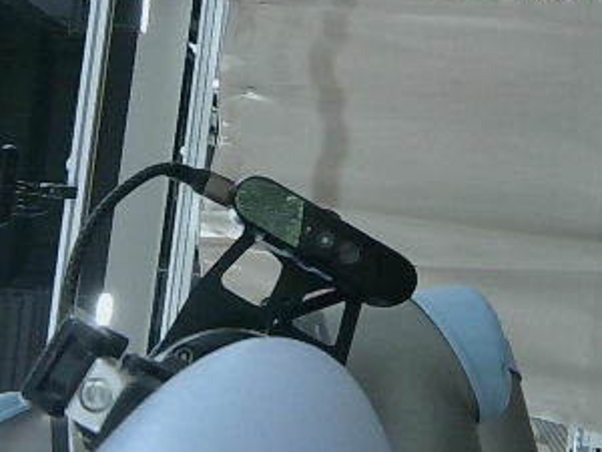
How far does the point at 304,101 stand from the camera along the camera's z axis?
2130 mm

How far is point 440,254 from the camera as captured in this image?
201.4 centimetres

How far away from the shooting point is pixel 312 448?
0.16 meters

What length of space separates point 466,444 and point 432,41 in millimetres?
1667

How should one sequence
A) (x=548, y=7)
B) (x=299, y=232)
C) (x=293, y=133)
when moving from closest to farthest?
(x=299, y=232) < (x=548, y=7) < (x=293, y=133)

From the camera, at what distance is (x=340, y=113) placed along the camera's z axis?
6.894ft

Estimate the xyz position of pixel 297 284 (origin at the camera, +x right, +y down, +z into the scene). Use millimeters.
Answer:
(-1, 25, 409)

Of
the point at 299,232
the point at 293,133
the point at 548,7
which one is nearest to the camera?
the point at 299,232

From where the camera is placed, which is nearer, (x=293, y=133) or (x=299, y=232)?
(x=299, y=232)

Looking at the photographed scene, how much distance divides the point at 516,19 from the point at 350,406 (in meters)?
1.94

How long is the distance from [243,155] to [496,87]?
1.983ft

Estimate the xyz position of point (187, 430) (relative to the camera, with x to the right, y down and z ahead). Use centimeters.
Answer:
(-1.9, 3.4, 16.0)

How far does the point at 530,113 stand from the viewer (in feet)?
6.51

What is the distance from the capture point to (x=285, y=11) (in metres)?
2.15

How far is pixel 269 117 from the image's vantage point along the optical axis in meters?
2.15

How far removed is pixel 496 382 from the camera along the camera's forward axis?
50.5 cm

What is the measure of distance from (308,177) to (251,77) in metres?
0.28

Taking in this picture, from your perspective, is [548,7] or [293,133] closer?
[548,7]

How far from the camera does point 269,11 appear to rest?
2167 mm

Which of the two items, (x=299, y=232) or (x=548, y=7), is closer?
(x=299, y=232)

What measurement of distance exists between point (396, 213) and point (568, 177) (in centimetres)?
38.1

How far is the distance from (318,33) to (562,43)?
1.826 feet

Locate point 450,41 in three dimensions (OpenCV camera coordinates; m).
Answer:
(0.334, -0.413, 2.033)
